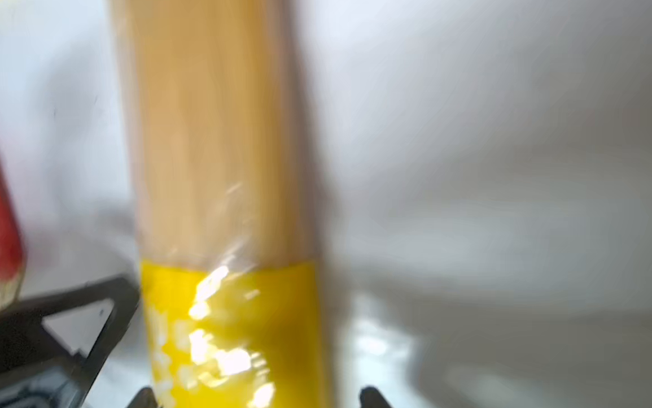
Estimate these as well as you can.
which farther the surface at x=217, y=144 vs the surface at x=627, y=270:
the surface at x=217, y=144
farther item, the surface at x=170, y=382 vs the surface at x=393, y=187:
the surface at x=170, y=382
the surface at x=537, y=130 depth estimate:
8.4 centimeters
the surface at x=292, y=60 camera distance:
11.4 centimeters
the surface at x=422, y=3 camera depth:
9.0 centimeters
